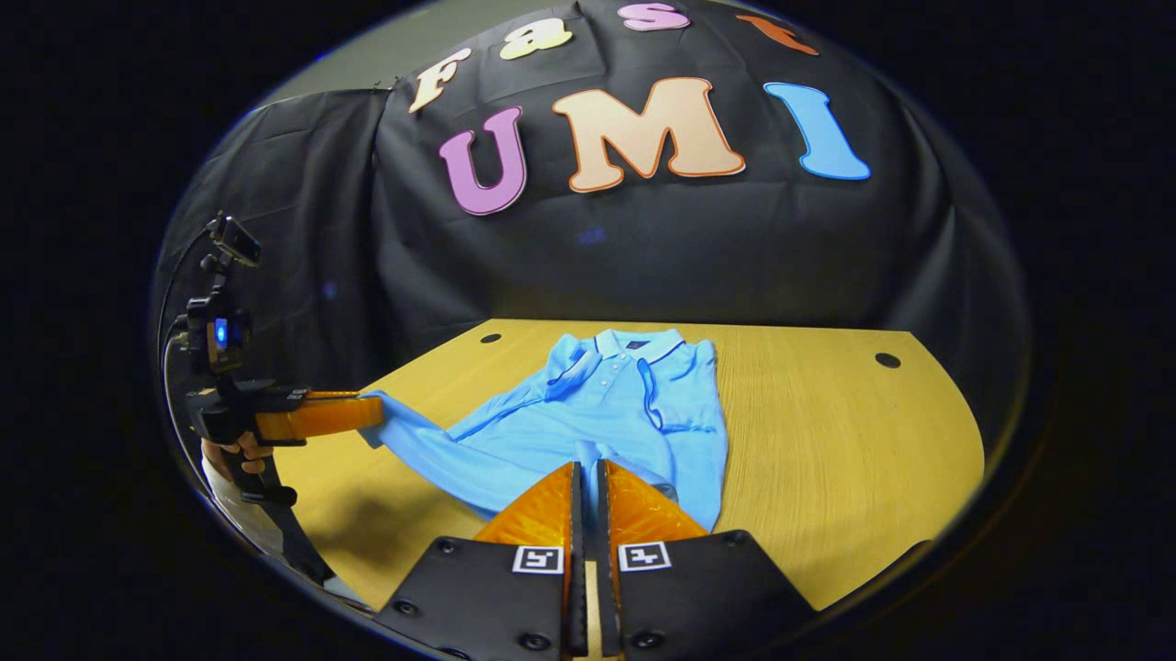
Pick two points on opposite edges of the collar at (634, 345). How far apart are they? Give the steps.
Actual span ≈ 15.1 cm
Endpoints: (595, 346), (677, 345)
Span in pixels = √((677 − 595)² + (346 − 345)²) = 82 px
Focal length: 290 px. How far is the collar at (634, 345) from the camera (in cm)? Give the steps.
Depth = focal length × actual span ÷ span in pixels = 290 × 15.1 ÷ 82 = 53.4 cm
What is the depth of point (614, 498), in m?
0.102
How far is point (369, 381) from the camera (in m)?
0.791
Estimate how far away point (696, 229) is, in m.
0.517
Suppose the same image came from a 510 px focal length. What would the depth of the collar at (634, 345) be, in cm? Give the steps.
Depth = focal length × actual span ÷ span in pixels = 510 × 15.1 ÷ 82 = 93.9 cm
